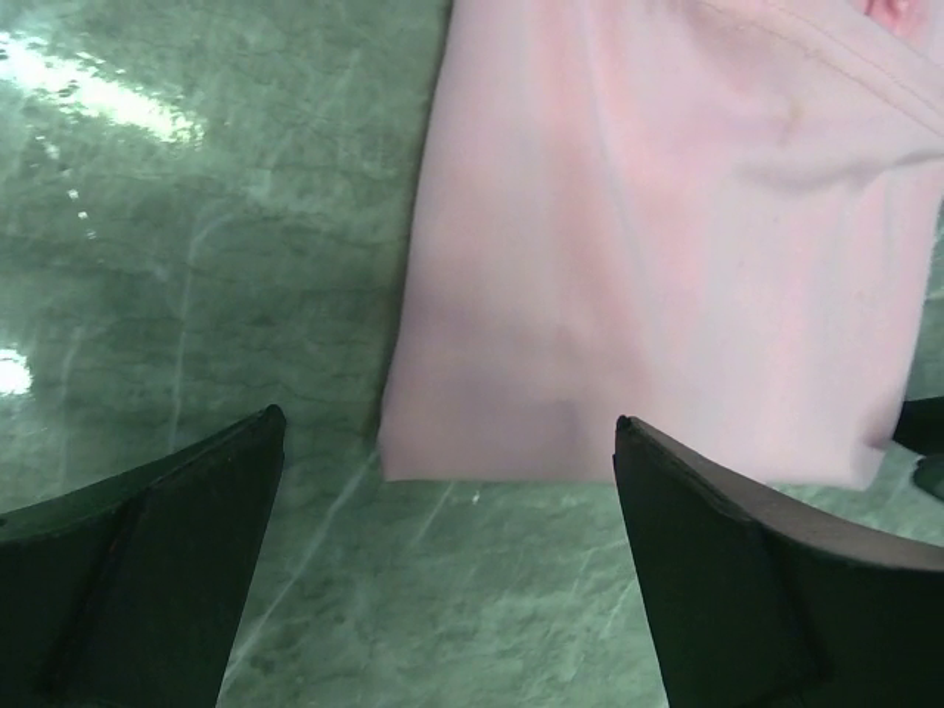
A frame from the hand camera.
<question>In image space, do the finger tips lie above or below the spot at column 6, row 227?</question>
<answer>below</answer>
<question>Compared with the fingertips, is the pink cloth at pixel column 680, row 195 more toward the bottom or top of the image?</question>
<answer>top</answer>
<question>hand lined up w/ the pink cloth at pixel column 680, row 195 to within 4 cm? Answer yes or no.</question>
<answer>no</answer>
